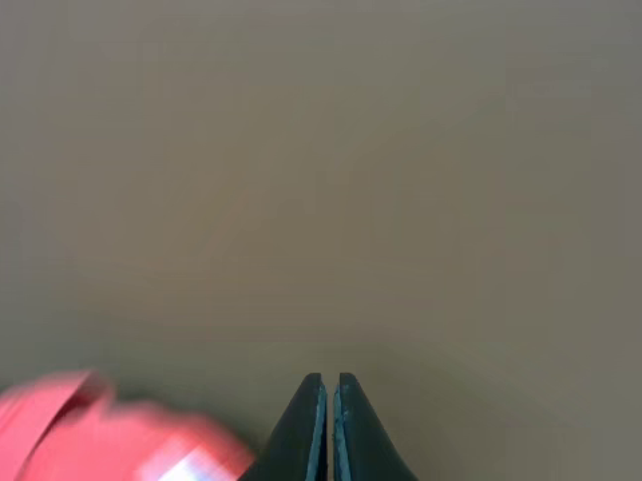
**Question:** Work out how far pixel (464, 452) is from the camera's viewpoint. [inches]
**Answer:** 8.3 in.

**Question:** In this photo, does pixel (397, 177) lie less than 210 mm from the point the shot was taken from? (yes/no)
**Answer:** Yes.

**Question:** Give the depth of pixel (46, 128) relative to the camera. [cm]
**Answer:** 19.3 cm.

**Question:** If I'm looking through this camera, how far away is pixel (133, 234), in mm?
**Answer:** 207 mm.

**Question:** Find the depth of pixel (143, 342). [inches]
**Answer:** 9.4 in.

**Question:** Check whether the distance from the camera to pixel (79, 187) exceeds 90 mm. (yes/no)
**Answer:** Yes.

